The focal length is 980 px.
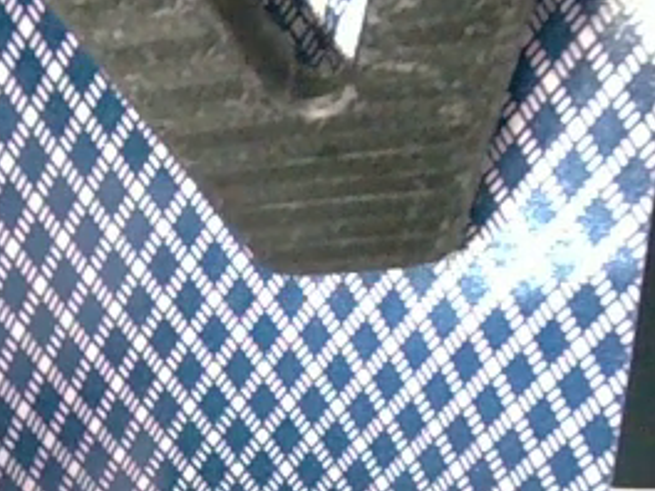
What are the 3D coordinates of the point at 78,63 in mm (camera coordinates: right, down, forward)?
(-17, -12, 64)

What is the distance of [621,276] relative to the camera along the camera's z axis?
69 mm

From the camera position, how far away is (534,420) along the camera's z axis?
0.07m

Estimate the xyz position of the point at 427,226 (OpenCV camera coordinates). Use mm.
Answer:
(7, -1, 66)

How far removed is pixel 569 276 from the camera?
0.07 metres

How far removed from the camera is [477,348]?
2.77 inches

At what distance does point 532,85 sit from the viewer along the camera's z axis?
0.219 ft

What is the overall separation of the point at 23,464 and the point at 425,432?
2.9 cm

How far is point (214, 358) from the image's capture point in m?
0.07

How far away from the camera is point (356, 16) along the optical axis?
6.7cm

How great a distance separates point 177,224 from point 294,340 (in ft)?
0.04

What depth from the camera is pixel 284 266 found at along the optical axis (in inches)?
2.68

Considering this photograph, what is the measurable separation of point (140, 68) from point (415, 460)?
0.03 m

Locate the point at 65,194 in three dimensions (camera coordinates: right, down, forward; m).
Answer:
(-0.018, -0.003, 0.065)

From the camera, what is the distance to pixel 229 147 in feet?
0.21

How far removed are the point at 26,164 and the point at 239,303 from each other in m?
0.02

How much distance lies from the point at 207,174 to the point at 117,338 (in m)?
0.01
